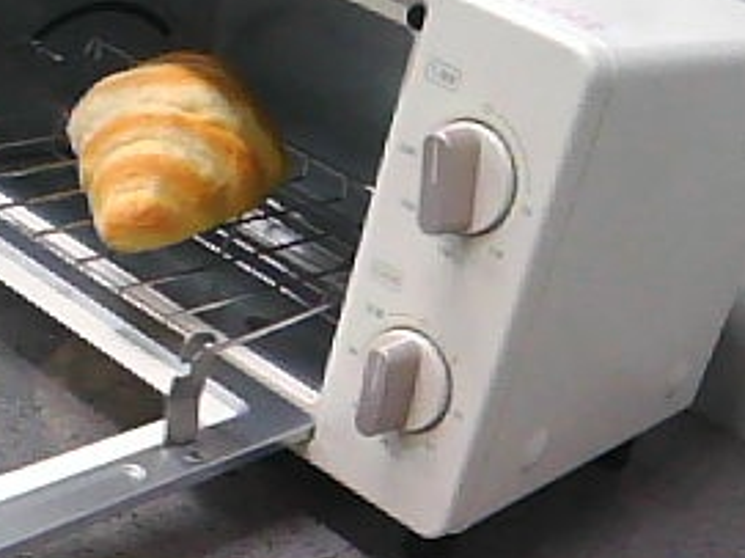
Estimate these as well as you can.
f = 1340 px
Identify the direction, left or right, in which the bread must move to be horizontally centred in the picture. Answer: Right.
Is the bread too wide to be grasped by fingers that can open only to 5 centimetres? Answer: Yes.
